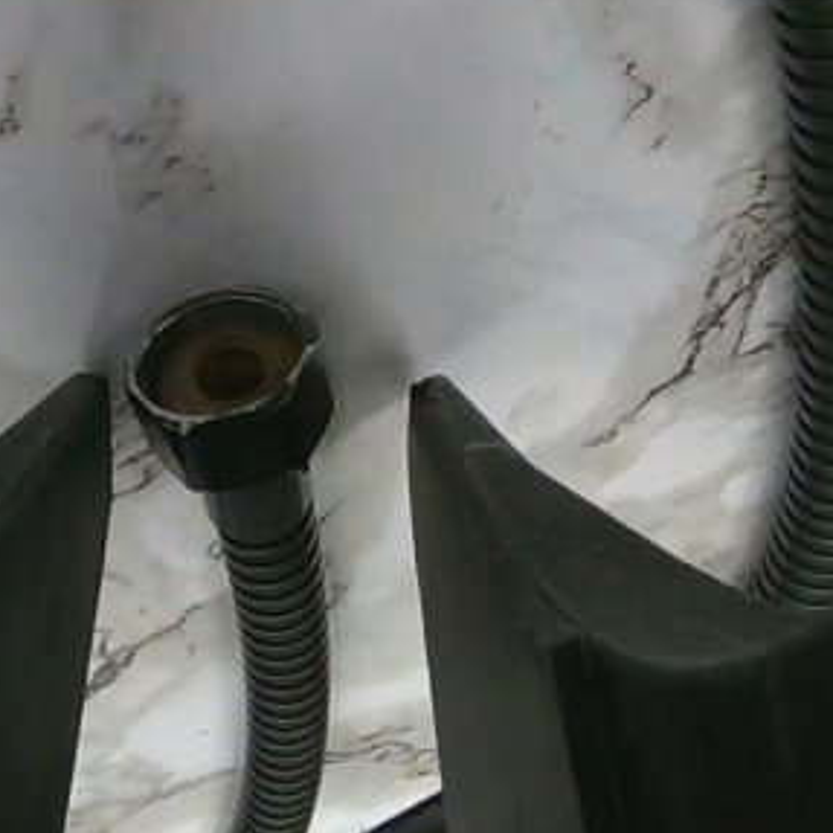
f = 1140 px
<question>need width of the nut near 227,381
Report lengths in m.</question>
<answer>Roughly 0.022 metres.</answer>
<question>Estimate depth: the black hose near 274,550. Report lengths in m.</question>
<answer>Roughly 0.154 metres.</answer>
